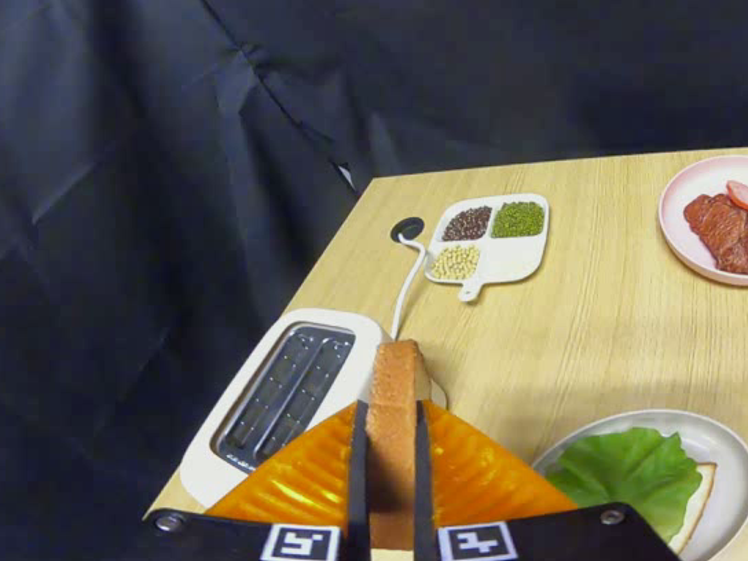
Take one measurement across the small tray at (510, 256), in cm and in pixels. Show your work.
True span ~ 14.9 cm
Edge pixels: (429, 253), (544, 243)
Span in pixels = sqrt((544 - 429)**2 + (253 - 243)**2) = 115 px
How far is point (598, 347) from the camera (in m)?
0.388
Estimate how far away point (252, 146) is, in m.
0.934
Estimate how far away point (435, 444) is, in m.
0.111
